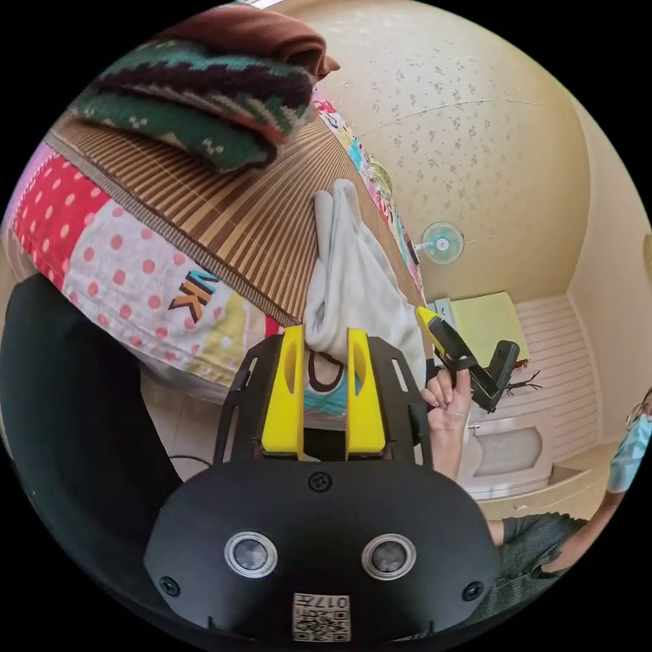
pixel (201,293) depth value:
11.7 centimetres
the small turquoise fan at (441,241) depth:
141.9 centimetres
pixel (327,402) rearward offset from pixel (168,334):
12.8 centimetres
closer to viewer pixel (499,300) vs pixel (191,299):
Pixel (191,299)
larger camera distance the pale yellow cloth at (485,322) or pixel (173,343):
The pale yellow cloth at (485,322)
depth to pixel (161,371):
12.0 centimetres
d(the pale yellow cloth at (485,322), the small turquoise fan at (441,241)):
142.5 centimetres
